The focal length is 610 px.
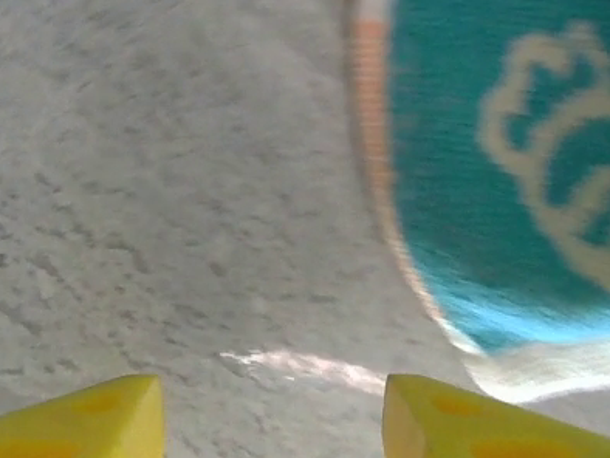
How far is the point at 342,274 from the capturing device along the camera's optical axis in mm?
116

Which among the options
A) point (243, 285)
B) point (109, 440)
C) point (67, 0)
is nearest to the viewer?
point (109, 440)

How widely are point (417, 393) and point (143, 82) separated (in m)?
0.064

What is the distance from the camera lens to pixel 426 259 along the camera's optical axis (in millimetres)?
119

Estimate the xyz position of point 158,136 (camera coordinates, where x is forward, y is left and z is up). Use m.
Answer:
(0.101, 0.025, 0.016)

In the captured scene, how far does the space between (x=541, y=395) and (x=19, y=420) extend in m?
0.096

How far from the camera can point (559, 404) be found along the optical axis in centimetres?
13.7

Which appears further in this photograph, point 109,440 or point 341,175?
point 341,175

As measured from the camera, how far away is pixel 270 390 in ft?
0.392

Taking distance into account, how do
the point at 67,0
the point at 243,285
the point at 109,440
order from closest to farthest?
the point at 109,440
the point at 67,0
the point at 243,285

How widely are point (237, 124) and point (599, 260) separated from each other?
6.7 cm

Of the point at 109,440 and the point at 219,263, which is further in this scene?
the point at 219,263

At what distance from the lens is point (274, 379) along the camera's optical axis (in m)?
0.119

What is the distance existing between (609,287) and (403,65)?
0.170 ft

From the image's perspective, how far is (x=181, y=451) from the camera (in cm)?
11.8

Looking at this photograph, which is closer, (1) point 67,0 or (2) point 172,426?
(1) point 67,0

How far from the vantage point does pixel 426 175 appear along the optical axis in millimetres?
114

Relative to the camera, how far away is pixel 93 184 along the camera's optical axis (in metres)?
0.100

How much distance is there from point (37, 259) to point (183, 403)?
0.038 meters

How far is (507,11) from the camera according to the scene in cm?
10.9

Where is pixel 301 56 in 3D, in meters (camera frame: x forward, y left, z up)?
(0.103, 0.001, 0.030)

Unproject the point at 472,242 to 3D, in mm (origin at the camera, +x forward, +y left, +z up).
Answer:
(116, -31, -2)
